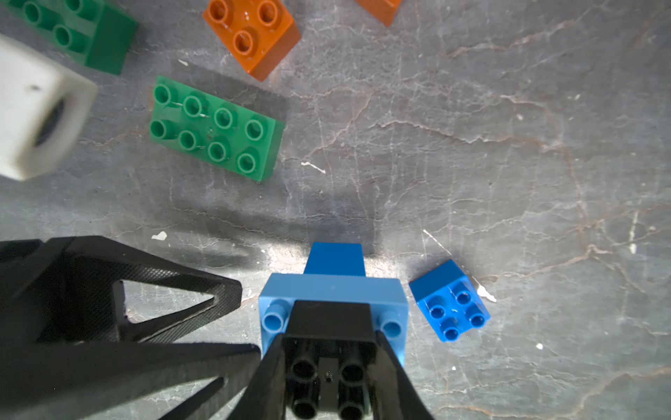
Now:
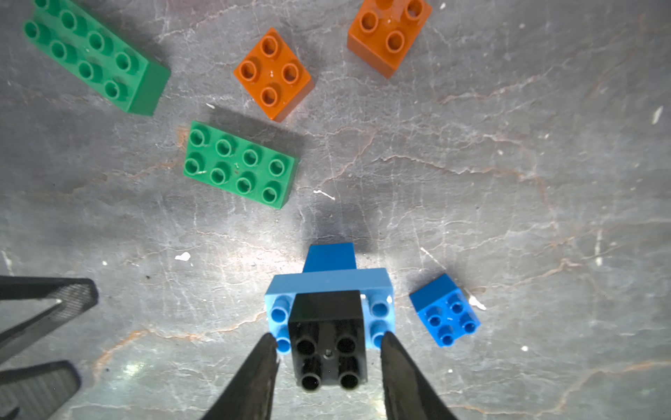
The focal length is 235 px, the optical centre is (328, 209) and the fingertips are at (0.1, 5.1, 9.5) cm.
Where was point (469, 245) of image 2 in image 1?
[479, 227]
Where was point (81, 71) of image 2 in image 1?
[28, 15]
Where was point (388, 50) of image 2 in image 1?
out of view
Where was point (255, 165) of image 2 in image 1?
[230, 127]
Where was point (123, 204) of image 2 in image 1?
[93, 176]
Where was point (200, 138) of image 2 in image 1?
[166, 95]
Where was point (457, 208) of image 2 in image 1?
[467, 184]
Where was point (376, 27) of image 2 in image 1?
out of view
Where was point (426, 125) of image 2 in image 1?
[432, 84]
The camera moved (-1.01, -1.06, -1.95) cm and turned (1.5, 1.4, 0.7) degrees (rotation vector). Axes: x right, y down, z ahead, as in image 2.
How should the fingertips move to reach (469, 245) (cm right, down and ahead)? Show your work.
In image 1: (479, 227)
Lens distortion: small, but non-square pixels can throw off triangulation
Depth by eye ≈ 16.5 cm
Right of the camera = (x − centre x) × depth ÷ focal length = (469 − 328) × 16.5 ÷ 235 = 9.9 cm
Down from the camera = (y − centre y) × depth ÷ focal length = (245 − 209) × 16.5 ÷ 235 = 2.5 cm
Offset = (right, down, depth) − fingertips = (9.9, 2.5, 16.5) − (0.1, 5.1, 9.5) = (9.8, -2.6, 7.0) cm
Would closing now pinch that exact spot? no
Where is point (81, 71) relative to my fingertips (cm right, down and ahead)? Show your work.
In image 1: (28, 15)
Lens distortion: small
Without the rotation = (28, 15) rotated by (-1.5, -1.4, -0.7) degrees = (17, 23)
Disparity in x = 17 − 81 = -64 px
Pixels from centre = 17 − 328 = -311 px
Depth = (focal length × move right − pixels from centre × move ahead) ÷ disparity = (235 × (-1.01) − (-311) × (-1.95)) ÷ (-64) = (-237.35 − 606.45) ÷ (-64) = -843.8 ÷ (-64) = 13.2 cm
Right of the camera ≈ -14.0 cm
Down from the camera ≈ -7.2 cm
Offset = (right, down, depth) − fingertips = (-14.0, -7.2, 13.2) − (0.1, 5.1, 9.5) = (-14.1, -12.3, 3.7) cm
Would closing now pinch that exact spot? no
